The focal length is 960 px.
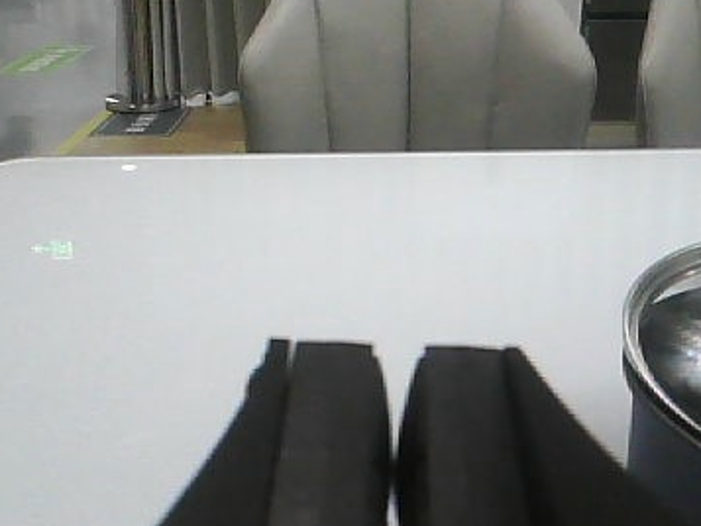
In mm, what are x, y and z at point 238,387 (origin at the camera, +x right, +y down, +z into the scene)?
(-59, 65, 522)

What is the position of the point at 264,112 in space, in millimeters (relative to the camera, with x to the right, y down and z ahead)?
(-111, -193, 1235)

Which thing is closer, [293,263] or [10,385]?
[10,385]

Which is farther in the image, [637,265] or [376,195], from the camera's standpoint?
[376,195]

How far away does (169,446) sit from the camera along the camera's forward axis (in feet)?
1.558

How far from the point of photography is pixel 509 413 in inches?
3.83

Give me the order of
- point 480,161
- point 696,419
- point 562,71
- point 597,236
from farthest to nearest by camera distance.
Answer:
point 562,71, point 480,161, point 597,236, point 696,419

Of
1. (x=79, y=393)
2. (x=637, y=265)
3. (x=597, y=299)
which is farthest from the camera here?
(x=637, y=265)

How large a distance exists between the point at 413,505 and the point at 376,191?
723mm

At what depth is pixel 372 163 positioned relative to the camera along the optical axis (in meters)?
0.879

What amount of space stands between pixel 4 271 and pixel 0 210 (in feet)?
0.421

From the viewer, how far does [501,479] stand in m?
0.089

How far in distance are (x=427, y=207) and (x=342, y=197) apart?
0.074 m

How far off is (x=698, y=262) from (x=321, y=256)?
1.050 ft

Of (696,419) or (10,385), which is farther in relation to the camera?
(10,385)

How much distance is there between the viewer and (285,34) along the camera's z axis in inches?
48.90

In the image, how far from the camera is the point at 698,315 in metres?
0.391

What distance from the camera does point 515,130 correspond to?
4.211 ft

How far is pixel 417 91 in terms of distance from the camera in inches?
52.65

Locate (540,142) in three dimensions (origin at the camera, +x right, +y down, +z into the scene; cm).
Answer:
(25.4, -16.1, 126.4)

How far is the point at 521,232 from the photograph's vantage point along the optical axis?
718mm

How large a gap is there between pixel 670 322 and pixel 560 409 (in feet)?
1.024

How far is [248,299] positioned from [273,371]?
1.715ft
